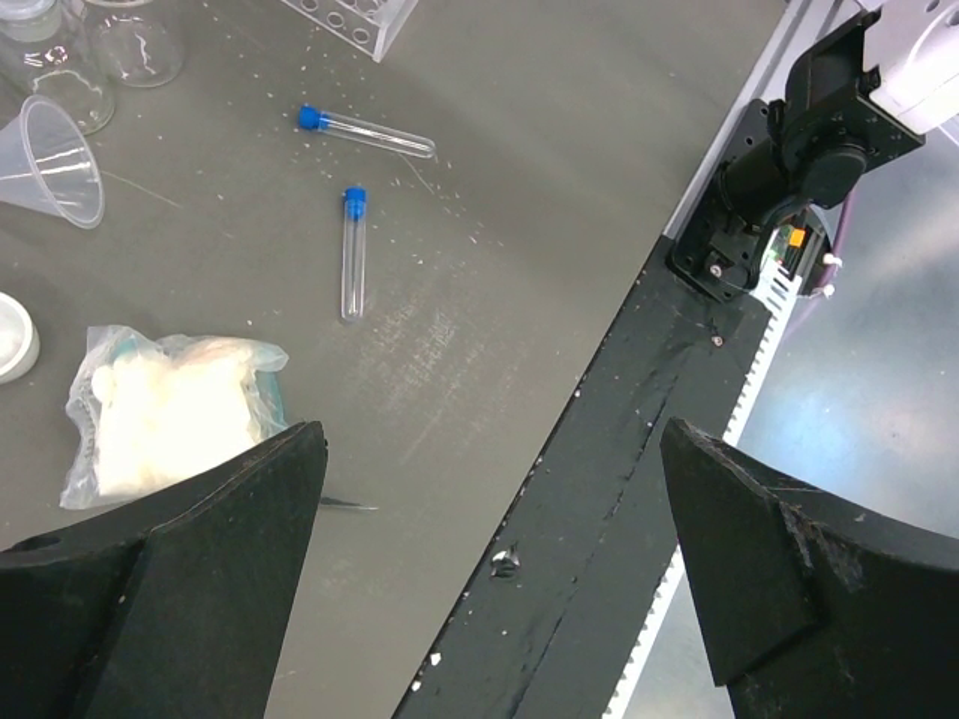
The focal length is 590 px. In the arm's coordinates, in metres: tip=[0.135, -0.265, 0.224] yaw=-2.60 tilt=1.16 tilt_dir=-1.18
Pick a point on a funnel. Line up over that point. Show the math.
Funnel: pixel (48, 165)
Where the gripper would land: (375, 483)
Error right in the picture: about -0.173 m
Error up in the picture: about 0.145 m
Picture right, in the arm's axes = (cos(yaw), sin(yaw)) = (cos(-2.60), sin(-2.60)) = (-0.857, -0.516)
Picture up, in the arm's axes = (-sin(yaw), cos(yaw)) = (0.516, -0.857)
Move = error right * picture right + error up * picture up = -0.173 * (-0.857, -0.516) + 0.145 * (0.516, -0.857) = (0.223, -0.035) m
Goal = tip + move = (0.135, -0.265) + (0.223, -0.035) = (0.358, -0.300) m
Length of the move = sqrt(0.223^2 + (-0.035)^2) = 0.226 m
Lined up before the move (within 0.02 m)? 0.226 >= 0.02, so no
